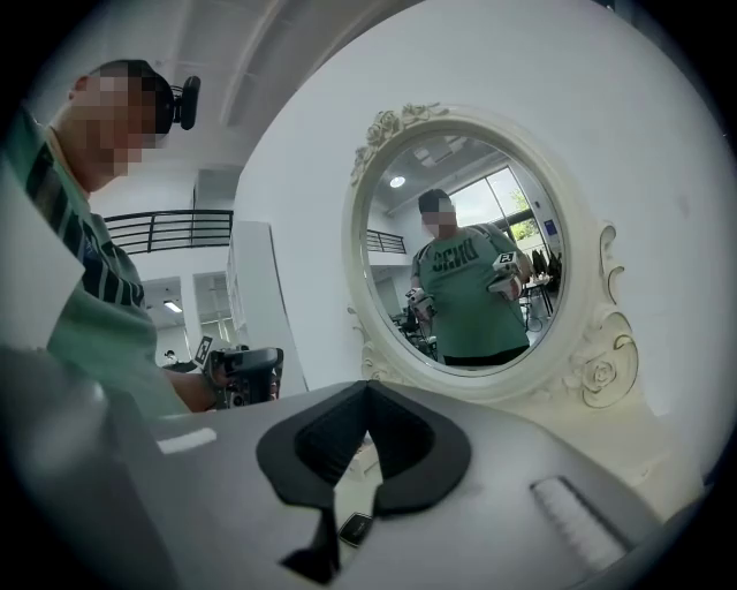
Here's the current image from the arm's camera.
Question: I need the actual distance from the point at (240, 153) to the point at (308, 315), not the on-screen one.
Answer: From the point at (240, 153) to the point at (308, 315) it is 185 inches.

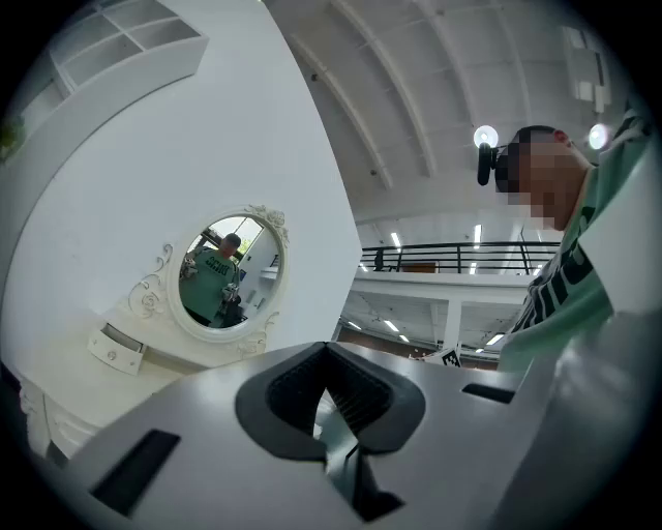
Question: I need the actual distance from the point at (428, 278) to the point at (274, 277), not the on-screen one.
Answer: From the point at (428, 278) to the point at (274, 277) it is 107 inches.

